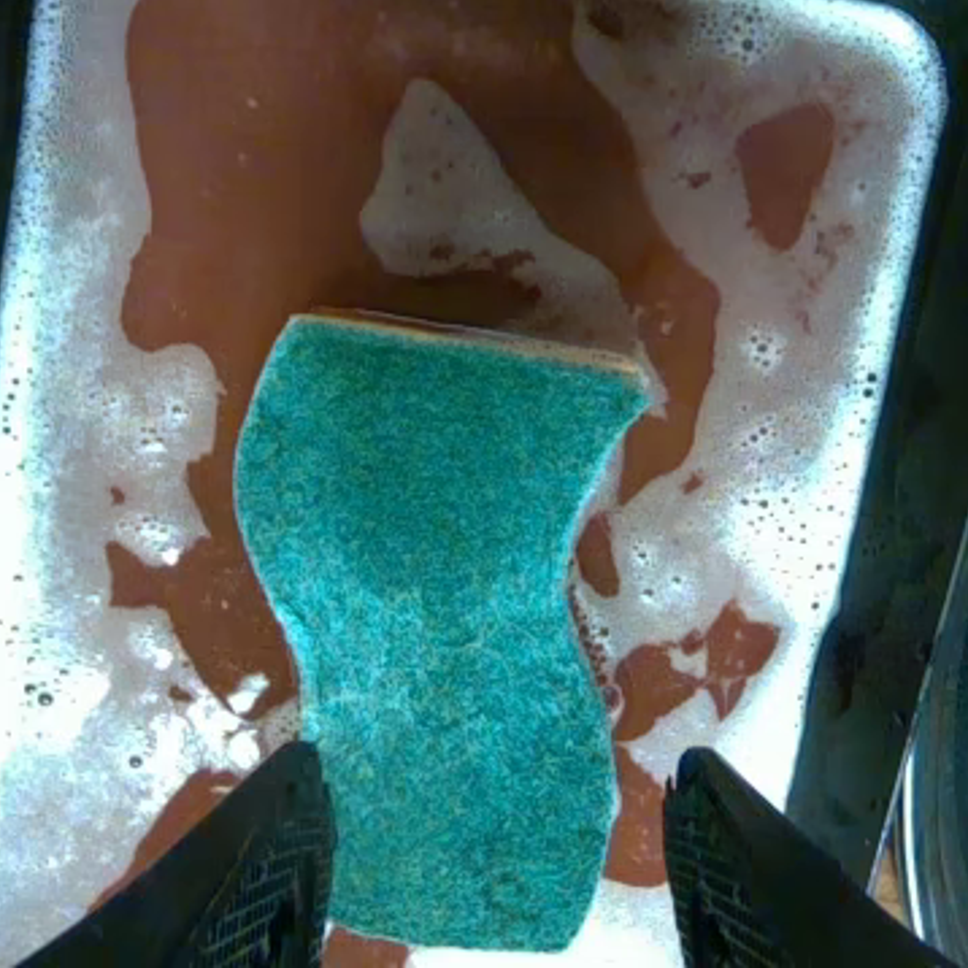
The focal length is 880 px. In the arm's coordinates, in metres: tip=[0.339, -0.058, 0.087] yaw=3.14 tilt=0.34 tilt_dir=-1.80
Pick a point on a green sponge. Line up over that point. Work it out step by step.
Green sponge: at (428, 436)
Going straight down, the gripper lands at: (467, 621)
Error right in the image ≈ -0.006 m
Error up in the image ≈ 0.034 m
Image right, in the arm's axes = (cos(yaw), sin(yaw)) = (cos(3.14), sin(3.14)) = (-1.000, 0.002)
Image up, in the arm's axes = (-sin(yaw), cos(yaw)) = (-0.002, -1.000)
Move = error right × image right + error up × image up = -0.006 × (-1.000, 0.002) + 0.034 × (-0.002, -1.000) = (0.006, -0.034) m
Goal = tip + move = (0.339, -0.058) + (0.006, -0.034) = (0.345, -0.092) m
Length of the move = √(0.006² + (-0.034)²) = 0.035 m
Lined up to begin with (within 0.02 m)? 0.035 ≥ 0.02, so no
